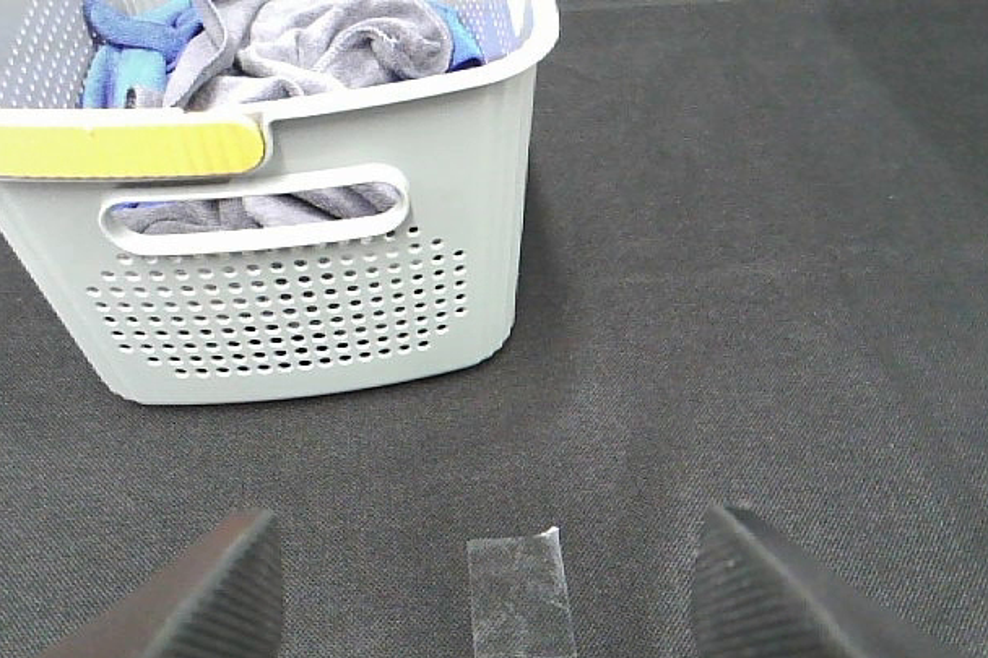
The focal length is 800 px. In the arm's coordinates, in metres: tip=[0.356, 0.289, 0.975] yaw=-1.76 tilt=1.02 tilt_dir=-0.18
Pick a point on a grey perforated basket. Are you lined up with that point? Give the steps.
Grey perforated basket: pixel (293, 307)
Spot straight below the gripper: below the picture
Gap right in the picture ≈ -0.088 m
Gap up in the picture ≈ 0.197 m
Picture right, in the arm's axes = (cos(yaw), sin(yaw)) = (cos(-1.76), sin(-1.76)) = (-0.188, -0.982)
Picture up, in the arm's axes = (-sin(yaw), cos(yaw)) = (0.982, -0.188)
Move = gap right × picture right + gap up × picture up = -0.088 × (-0.188, -0.982) + 0.197 × (0.982, -0.188) = (0.210, 0.049) m
New position = tip + move = (0.356, 0.289) + (0.210, 0.049) = (0.566, 0.338) m
Distance to move = √(0.210² + 0.049²) = 0.216 m
Lined up (within 0.02 m)? 0.216 ≥ 0.02, so no
